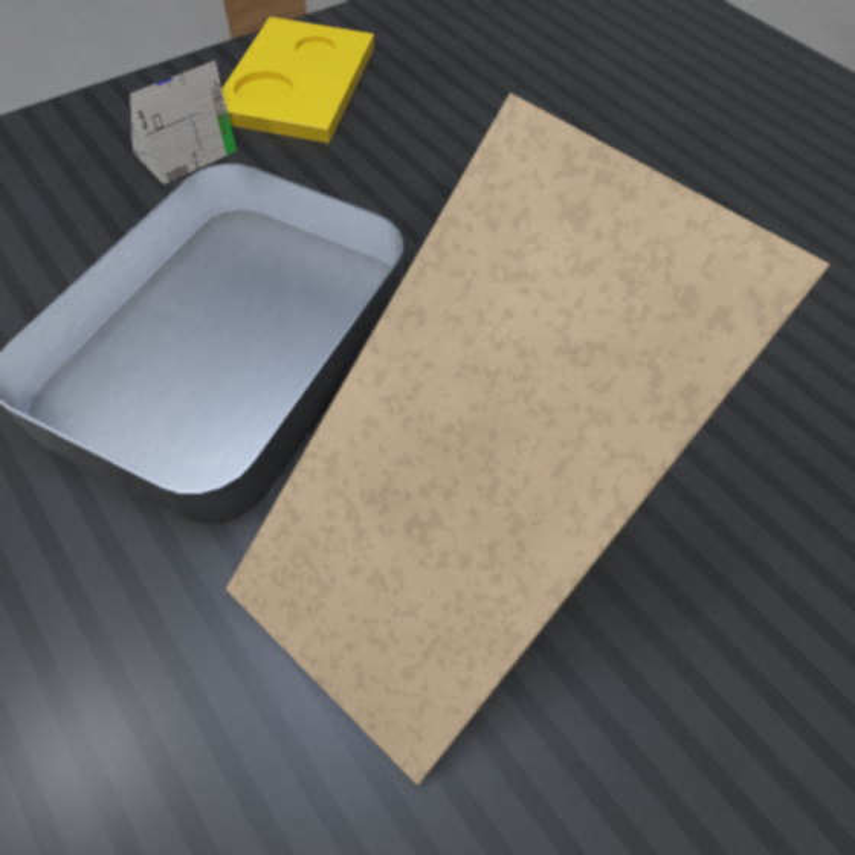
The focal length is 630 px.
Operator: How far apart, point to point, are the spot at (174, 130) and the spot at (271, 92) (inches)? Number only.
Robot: 4
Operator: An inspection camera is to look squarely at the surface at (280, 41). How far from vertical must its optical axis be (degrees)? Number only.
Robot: 0
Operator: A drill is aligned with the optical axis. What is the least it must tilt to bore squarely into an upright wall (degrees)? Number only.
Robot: 59
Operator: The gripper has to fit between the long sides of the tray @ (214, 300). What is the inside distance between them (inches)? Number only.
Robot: 5
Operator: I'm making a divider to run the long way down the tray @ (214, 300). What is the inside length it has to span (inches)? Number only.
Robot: 7
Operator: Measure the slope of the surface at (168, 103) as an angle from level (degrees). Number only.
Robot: 90
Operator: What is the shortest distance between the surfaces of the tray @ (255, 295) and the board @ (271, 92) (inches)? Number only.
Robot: 3
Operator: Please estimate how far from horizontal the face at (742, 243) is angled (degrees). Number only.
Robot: 43
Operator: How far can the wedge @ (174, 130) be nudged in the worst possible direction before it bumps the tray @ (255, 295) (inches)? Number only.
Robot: 2
